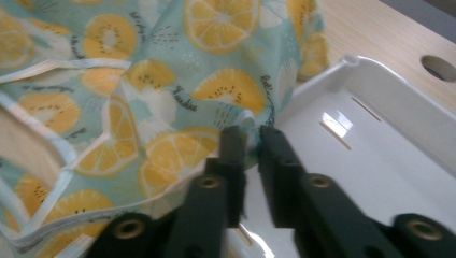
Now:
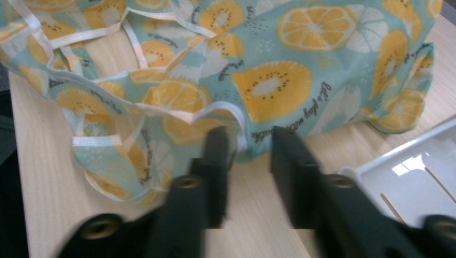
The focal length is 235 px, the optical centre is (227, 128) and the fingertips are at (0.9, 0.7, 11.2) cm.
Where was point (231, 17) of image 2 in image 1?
[120, 32]
